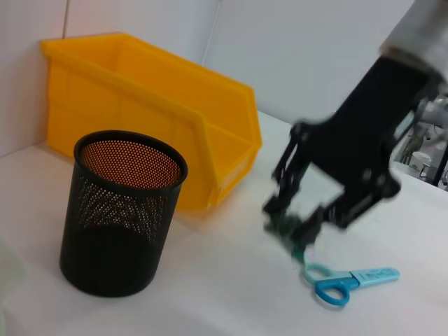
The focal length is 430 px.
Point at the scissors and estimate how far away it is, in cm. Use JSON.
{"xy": [343, 281], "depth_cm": 41.7}
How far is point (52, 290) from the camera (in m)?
0.318
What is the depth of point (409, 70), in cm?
28.5
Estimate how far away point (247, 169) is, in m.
0.508
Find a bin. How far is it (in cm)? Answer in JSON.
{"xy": [114, 82], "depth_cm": 40.2}
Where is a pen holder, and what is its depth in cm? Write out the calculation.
Position in the image: (128, 178)
Endpoints: (113, 296), (134, 133)
Size in pixels = √((134 − 113)² + (296 − 133)²) = 164 px
Physical size ≈ 12.8 cm
Distance = focal length × physical size / size in pixels = 430 × 12.8 / 164 = 33.6 cm
